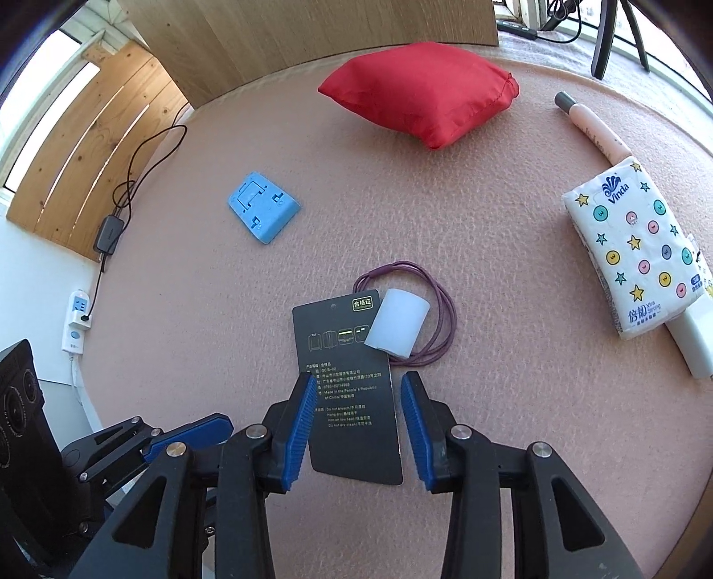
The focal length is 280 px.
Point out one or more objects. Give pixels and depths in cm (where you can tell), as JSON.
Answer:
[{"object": "tissue pack", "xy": [637, 249]}, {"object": "blue plastic plate", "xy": [263, 206], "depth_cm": 17.9}, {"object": "dark grey card tag", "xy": [348, 387], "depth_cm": 13.0}, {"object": "white charger", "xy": [693, 343]}, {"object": "red pouch", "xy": [424, 89], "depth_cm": 10.8}, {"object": "pink felt table", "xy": [490, 422], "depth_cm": 10.5}]

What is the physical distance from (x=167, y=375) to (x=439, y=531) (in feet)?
0.754

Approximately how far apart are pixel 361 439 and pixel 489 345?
0.075 meters

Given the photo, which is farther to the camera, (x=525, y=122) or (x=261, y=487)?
(x=525, y=122)

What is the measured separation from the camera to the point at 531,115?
0.130m

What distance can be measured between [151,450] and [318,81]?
1.179 ft

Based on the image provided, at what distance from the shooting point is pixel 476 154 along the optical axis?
5.45 inches

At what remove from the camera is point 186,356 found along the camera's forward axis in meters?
0.184

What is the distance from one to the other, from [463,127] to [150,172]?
521mm

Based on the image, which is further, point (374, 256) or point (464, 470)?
point (374, 256)

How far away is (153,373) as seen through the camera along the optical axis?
7.85 inches

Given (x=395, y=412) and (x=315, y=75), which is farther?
(x=315, y=75)

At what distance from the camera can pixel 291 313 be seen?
0.156 m

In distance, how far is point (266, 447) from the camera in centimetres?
7.2

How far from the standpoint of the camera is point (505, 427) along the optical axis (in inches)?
4.03

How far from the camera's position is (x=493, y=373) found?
4.36 inches

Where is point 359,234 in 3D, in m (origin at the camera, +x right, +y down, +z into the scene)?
(0.001, -0.042, 0.152)

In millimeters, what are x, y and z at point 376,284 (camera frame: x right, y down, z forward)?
(10, -13, 141)
